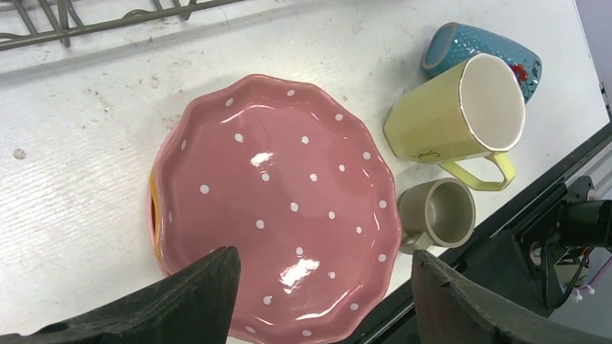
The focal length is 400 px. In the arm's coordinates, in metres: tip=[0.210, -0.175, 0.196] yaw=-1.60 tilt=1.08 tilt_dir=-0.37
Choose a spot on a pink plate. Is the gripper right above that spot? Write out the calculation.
Pink plate: at (271, 183)
Spot straight below the gripper: (206, 252)
Error right in the image ≈ 0.033 m
Error up in the image ≈ 0.050 m
Image right, in the arm's axes = (cos(yaw), sin(yaw)) = (cos(-1.60), sin(-1.60)) = (-0.029, -1.000)
Image up, in the arm's axes = (-sin(yaw), cos(yaw)) = (1.000, -0.029)
Move = error right × image right + error up × image up = 0.033 × (-0.029, -1.000) + 0.050 × (1.000, -0.029) = (0.049, -0.034) m
Goal = tip + move = (0.210, -0.175) + (0.049, -0.034) = (0.259, -0.209) m
Length of the move = √(0.049² + (-0.034)²) = 0.060 m
Lined up (within 0.02 m)? 0.060 ≥ 0.02, so no
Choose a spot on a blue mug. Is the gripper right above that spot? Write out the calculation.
Blue mug: at (460, 41)
Spot straight below the gripper: (206, 252)
Error right in the image ≈ 0.220 m
Error up in the image ≈ 0.207 m
Image right, in the arm's axes = (cos(yaw), sin(yaw)) = (cos(-1.60), sin(-1.60)) = (-0.029, -1.000)
Image up, in the arm's axes = (-sin(yaw), cos(yaw)) = (1.000, -0.029)
Move = error right × image right + error up × image up = 0.220 × (-0.029, -1.000) + 0.207 × (1.000, -0.029) = (0.201, -0.226) m
Goal = tip + move = (0.210, -0.175) + (0.201, -0.226) = (0.411, -0.401) m
Length of the move = √(0.201² + (-0.226)²) = 0.302 m
Lined up (within 0.02 m)? 0.302 ≥ 0.02, so no
